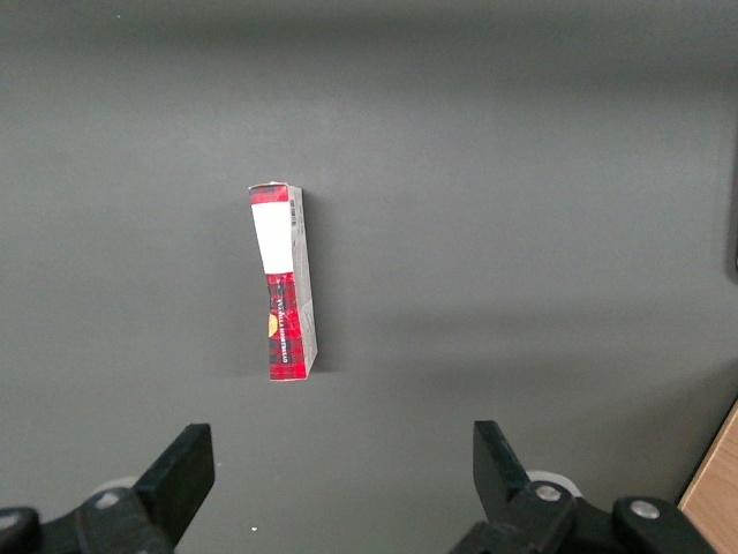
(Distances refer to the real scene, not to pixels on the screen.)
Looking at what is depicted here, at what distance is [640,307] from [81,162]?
2.235 feet

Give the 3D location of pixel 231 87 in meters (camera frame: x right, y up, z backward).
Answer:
(-0.157, 0.218, -0.495)

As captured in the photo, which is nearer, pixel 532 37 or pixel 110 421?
pixel 532 37

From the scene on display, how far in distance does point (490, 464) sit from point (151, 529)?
0.08m

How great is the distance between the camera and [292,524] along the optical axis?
0.60 meters

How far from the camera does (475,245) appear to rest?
0.53 metres

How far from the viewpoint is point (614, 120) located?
50.0 cm

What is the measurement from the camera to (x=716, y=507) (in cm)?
53.9

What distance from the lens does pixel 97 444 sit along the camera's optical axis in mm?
577

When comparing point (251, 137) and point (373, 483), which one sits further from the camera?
point (373, 483)

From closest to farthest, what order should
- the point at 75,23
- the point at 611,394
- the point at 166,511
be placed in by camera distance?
the point at 166,511 → the point at 75,23 → the point at 611,394

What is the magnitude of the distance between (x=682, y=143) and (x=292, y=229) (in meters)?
0.45

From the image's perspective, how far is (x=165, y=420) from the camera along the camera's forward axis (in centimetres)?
57.6

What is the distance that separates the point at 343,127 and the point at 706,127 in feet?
1.35

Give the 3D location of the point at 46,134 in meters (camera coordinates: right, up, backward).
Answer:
(-0.369, 0.168, -0.504)

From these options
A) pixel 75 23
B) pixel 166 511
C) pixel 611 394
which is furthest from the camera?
pixel 611 394

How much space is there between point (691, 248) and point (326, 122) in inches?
17.83

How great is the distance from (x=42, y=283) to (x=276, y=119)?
0.34 m

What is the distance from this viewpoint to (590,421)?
0.57 m

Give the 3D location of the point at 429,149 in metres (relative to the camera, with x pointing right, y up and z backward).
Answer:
(0.065, 0.151, -0.507)

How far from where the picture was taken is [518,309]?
0.54 m

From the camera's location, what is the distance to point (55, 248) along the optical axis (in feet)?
1.73

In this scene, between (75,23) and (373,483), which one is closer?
(75,23)
